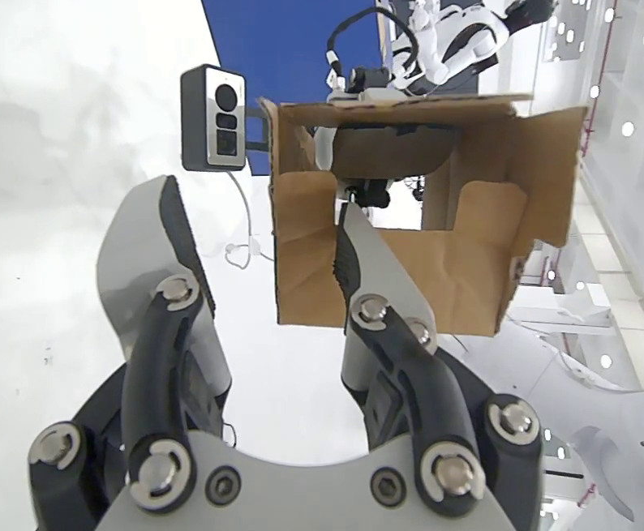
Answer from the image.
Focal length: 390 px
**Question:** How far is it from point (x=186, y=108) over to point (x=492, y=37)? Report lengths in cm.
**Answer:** about 219 centimetres

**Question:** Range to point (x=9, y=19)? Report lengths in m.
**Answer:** about 0.23 metres

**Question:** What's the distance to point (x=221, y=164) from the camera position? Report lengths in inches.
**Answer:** about 10 inches

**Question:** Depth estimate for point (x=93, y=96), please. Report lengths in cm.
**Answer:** about 30 centimetres

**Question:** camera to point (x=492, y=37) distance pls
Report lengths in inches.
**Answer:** about 74 inches

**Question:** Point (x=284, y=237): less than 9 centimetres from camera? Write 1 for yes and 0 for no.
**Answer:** 0

